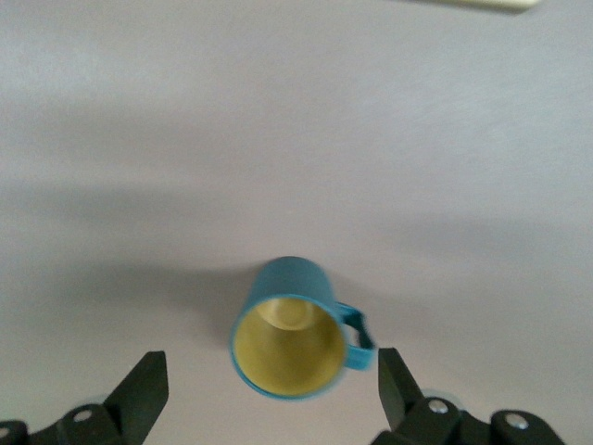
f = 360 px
> What is the depth value of the spot at pixel (171, 254)?
0.336 m.
> Checking: how far is the spot at pixel (417, 61) from my camera right now?
0.305 m.
> please estimate depth for the spot at pixel (349, 118)
0.315 m.
> Which one is closer to the lens, the spot at pixel (431, 401) or the spot at pixel (2, 249), in this image?
The spot at pixel (431, 401).
> In this photo, does the spot at pixel (357, 200) lie less than 0.1 m from the point the shot was taken from? Return a boolean.
False
